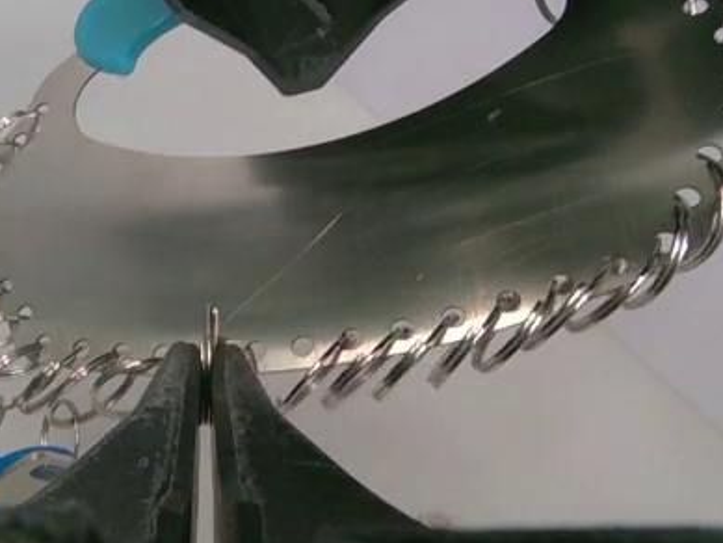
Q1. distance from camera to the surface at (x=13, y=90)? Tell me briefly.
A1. I'd estimate 50.4 centimeters.

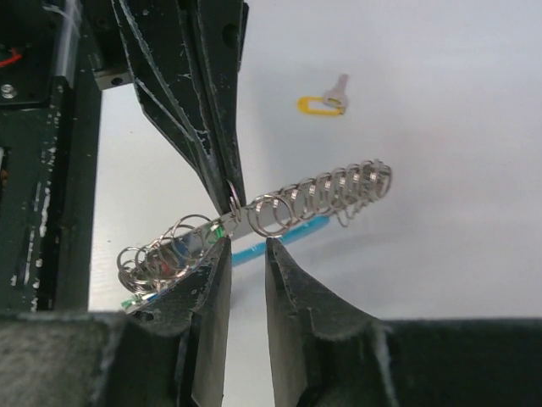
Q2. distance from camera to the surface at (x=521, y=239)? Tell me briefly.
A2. I'd estimate 35.4 centimeters.

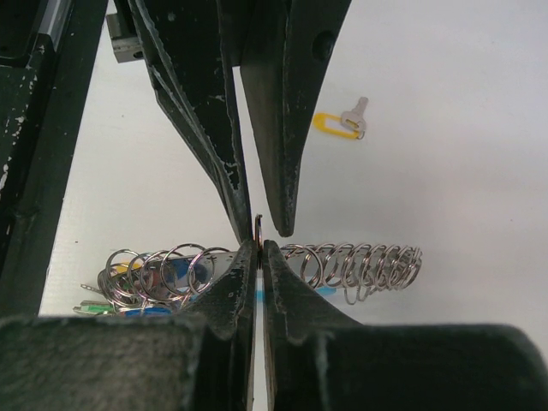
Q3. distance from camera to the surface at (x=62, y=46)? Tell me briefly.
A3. I'd estimate 32.8 centimeters.

